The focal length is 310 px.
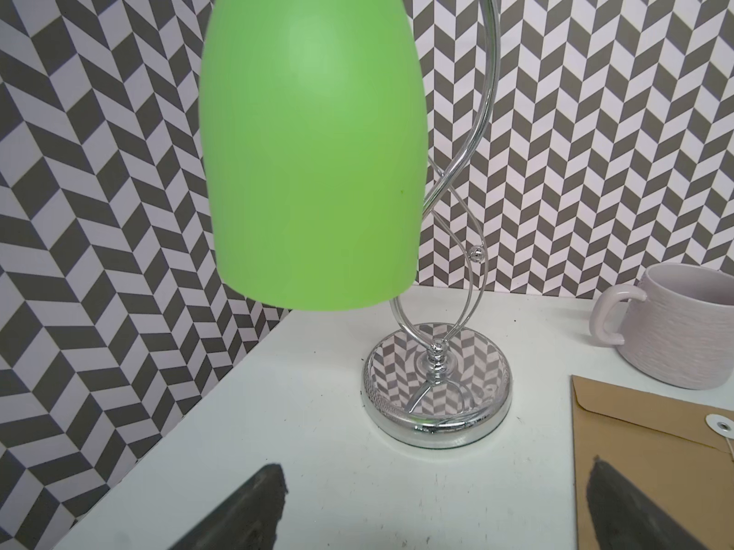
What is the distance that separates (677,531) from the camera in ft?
0.169

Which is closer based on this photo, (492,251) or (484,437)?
(484,437)

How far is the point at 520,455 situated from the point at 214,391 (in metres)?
0.299

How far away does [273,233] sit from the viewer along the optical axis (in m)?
0.108

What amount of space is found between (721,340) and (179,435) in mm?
494

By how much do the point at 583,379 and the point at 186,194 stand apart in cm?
45.5

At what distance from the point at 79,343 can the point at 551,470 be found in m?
0.392

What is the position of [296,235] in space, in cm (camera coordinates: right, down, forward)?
(-2.2, -1.2, 10.7)

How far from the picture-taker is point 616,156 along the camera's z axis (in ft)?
1.174

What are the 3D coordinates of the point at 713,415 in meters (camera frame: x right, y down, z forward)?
(0.311, 0.117, 0.225)

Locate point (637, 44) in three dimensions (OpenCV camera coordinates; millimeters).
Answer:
(303, -244, 314)

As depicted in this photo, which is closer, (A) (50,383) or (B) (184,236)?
(A) (50,383)

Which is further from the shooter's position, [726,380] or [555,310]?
[555,310]

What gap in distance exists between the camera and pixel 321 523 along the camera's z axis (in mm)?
212

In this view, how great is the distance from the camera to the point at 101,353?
1.000 feet

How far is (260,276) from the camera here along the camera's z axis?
0.378ft

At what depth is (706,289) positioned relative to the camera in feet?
0.909

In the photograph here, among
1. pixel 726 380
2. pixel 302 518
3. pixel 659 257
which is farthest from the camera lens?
pixel 659 257

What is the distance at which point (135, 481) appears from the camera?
263 millimetres

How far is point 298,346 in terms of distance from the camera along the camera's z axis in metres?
0.388

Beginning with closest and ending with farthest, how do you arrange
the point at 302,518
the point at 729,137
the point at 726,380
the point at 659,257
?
the point at 302,518 → the point at 726,380 → the point at 729,137 → the point at 659,257

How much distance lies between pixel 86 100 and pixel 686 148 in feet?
1.996

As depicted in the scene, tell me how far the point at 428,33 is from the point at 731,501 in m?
0.510
